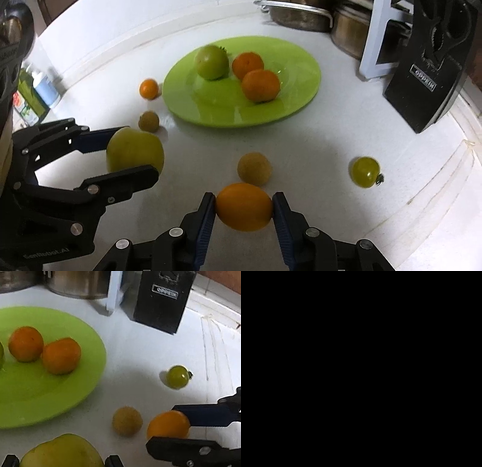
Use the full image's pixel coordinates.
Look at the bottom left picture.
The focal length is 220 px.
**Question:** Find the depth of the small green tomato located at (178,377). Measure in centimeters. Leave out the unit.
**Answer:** 26.0

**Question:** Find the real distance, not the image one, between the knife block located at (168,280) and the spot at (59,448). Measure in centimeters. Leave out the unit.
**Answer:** 31.8

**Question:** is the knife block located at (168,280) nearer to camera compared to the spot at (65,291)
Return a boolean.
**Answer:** true

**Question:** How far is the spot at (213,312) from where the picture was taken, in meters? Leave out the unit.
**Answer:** 0.499

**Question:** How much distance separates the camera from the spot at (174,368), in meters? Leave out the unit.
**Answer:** 0.265

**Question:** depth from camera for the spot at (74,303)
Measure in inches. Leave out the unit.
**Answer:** 15.5

